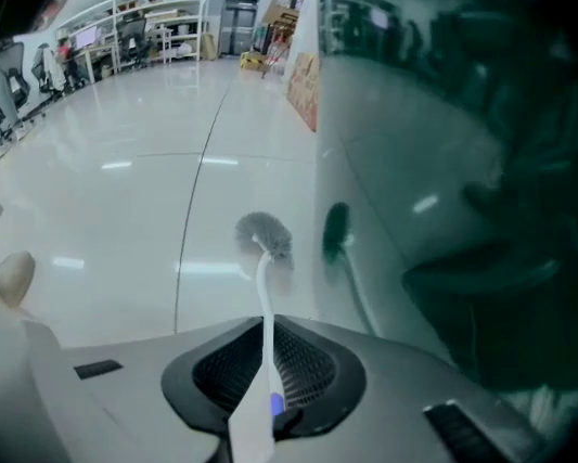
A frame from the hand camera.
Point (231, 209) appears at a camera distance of 0.31 meters.
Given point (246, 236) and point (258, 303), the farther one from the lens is point (246, 236).
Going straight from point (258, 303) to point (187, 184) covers 0.29 meters.
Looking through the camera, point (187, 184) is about 0.31 meters away.
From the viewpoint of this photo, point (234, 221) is 0.30 meters away.
